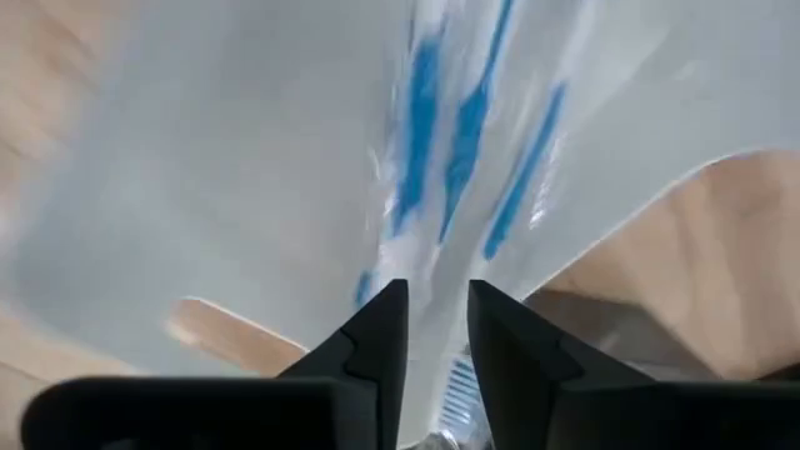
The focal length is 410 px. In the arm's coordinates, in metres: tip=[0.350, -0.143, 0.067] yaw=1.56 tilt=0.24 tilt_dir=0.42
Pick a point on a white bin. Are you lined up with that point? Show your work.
White bin: at (250, 163)
Spot straight below the gripper: (407, 171)
Gap right in the image ≈ -0.064 m
Gap up in the image ≈ 0.006 m
Image right, in the arm's axes = (cos(yaw), sin(yaw)) = (cos(1.56), sin(1.56)) = (0.011, 1.000)
Image up, in the arm's axes = (-sin(yaw), cos(yaw)) = (-1.000, 0.011)
Move = gap right * image right + gap up * image up = -0.064 * (0.011, 1.000) + 0.006 * (-1.000, 0.011) = (-0.007, -0.064) m
Goal = tip + move = (0.350, -0.143) + (-0.007, -0.064) = (0.343, -0.207) m
Length of the move = sqrt((-0.007)^2 + (-0.064)^2) = 0.064 m
Lined up (within 0.02 m)? 0.064 >= 0.02, so no
